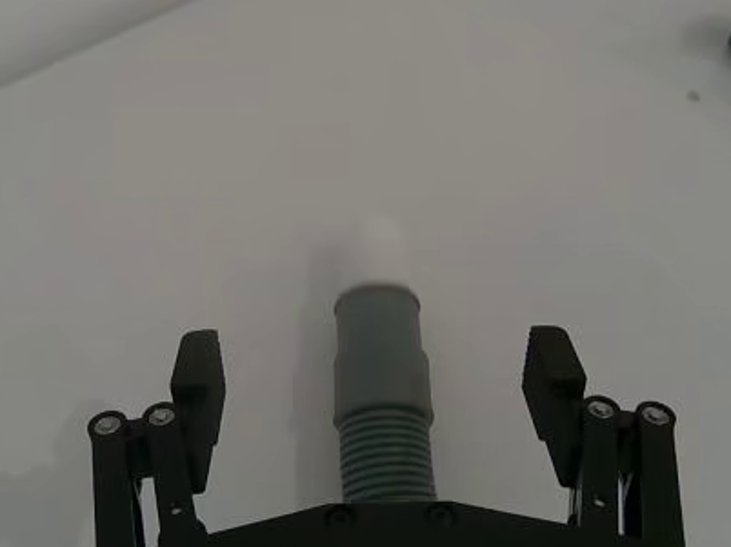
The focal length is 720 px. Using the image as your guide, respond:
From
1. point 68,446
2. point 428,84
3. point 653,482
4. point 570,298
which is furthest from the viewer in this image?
point 428,84

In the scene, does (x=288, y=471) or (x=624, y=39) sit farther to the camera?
(x=624, y=39)

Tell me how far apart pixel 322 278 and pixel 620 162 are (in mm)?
124

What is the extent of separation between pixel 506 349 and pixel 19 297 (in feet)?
0.465

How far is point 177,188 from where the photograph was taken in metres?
0.229

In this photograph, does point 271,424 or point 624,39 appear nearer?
point 271,424

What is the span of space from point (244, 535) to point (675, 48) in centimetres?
28.3

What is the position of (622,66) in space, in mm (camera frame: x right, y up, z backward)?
(105, 85, -294)

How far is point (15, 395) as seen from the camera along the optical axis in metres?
0.186

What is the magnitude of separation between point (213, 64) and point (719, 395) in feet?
0.666

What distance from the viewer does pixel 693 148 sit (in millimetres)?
272

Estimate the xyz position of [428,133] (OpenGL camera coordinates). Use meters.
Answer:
(0.022, 0.051, -0.259)

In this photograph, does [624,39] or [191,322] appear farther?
[624,39]

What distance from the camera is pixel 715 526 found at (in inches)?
7.59

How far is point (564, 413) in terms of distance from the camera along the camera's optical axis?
0.147 metres

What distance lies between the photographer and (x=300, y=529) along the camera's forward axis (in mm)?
105

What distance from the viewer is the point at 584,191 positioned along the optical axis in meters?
0.254

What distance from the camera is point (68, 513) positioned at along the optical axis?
0.174 metres

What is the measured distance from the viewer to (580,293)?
229mm

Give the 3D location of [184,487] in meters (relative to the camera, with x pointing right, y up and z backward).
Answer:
(-0.032, -0.038, -0.124)

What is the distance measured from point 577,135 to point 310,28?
4.38 inches

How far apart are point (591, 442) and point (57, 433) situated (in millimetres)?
131

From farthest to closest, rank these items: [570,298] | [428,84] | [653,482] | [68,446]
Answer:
[428,84] → [570,298] → [68,446] → [653,482]
